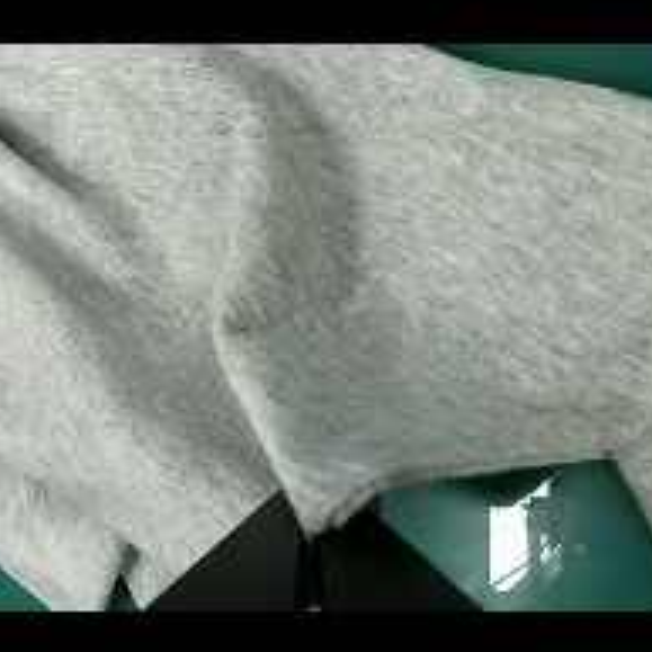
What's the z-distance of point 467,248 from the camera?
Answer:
Roughly 21.2 cm.
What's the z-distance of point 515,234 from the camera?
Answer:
Roughly 20.6 cm.
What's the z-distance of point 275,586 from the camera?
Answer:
Roughly 11.6 cm.
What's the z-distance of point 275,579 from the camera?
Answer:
Roughly 11.7 cm.
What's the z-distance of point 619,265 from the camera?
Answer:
Roughly 19.5 cm.
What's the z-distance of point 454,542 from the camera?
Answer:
Roughly 22.8 cm.
